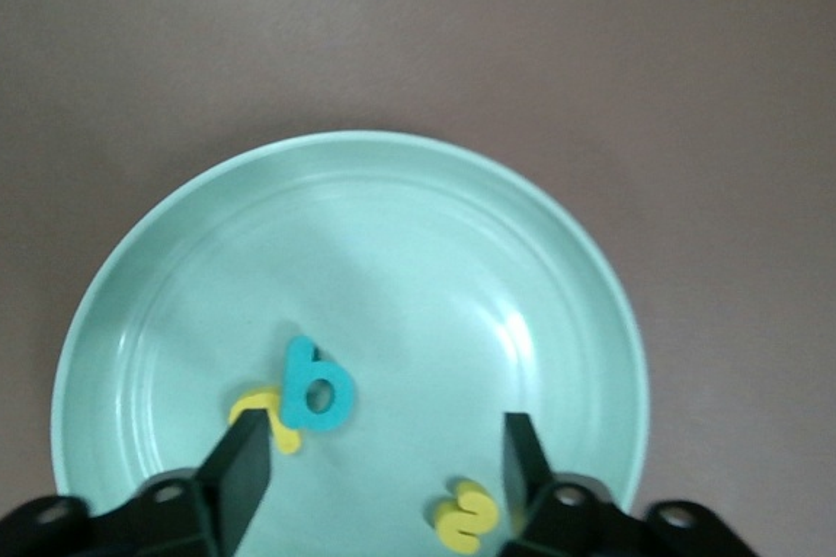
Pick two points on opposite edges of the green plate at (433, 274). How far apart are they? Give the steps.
Real size ≈ 19.0 cm
Opposite edges: (61, 355), (641, 355)
Size in the image = 641 - 61 = 580 px
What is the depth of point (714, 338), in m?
0.229
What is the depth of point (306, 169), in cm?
18.6
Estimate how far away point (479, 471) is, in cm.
21.6
